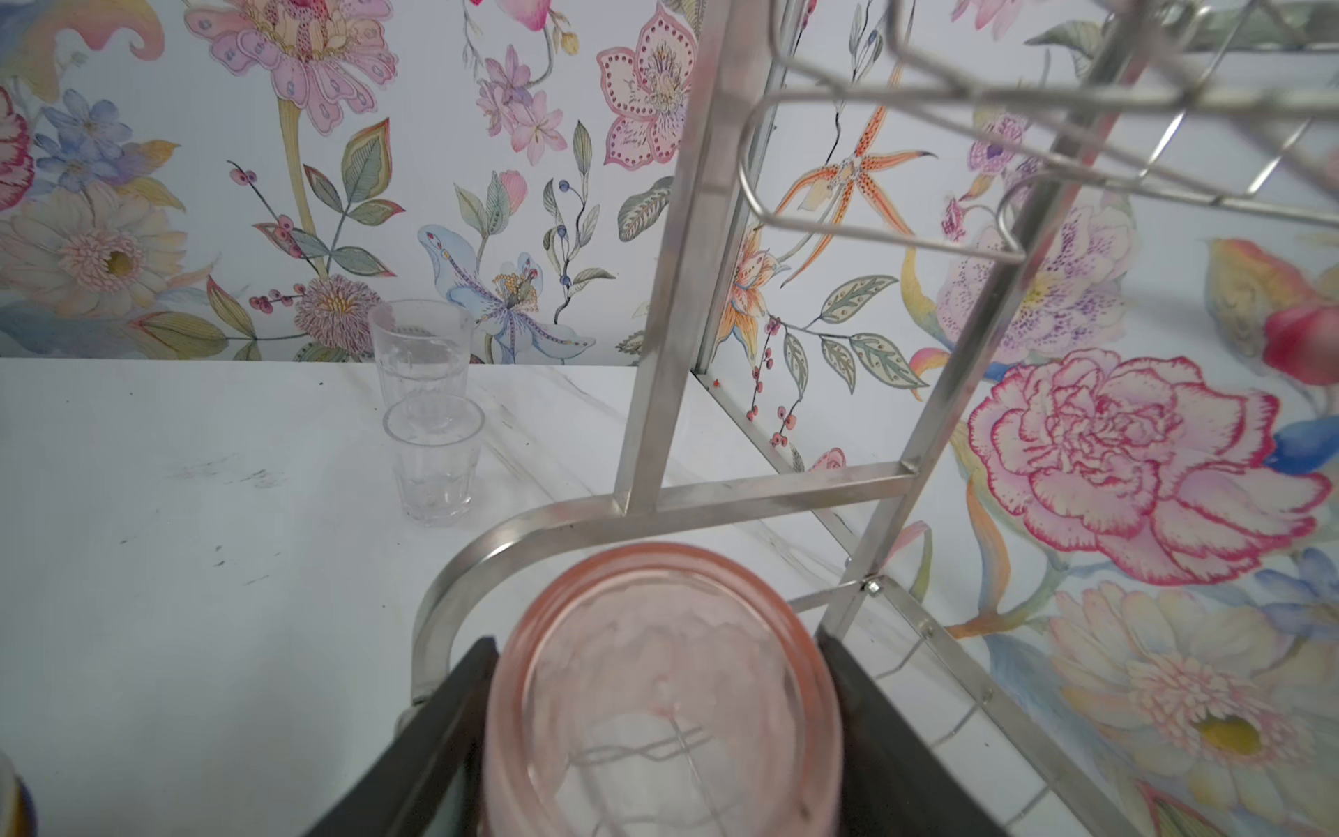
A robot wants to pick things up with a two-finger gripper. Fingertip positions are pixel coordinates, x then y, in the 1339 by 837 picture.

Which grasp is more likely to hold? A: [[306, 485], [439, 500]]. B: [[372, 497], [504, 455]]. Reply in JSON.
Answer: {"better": "B", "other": "slips"}

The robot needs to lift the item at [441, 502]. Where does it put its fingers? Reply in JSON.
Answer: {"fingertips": [[367, 472], [493, 472]]}

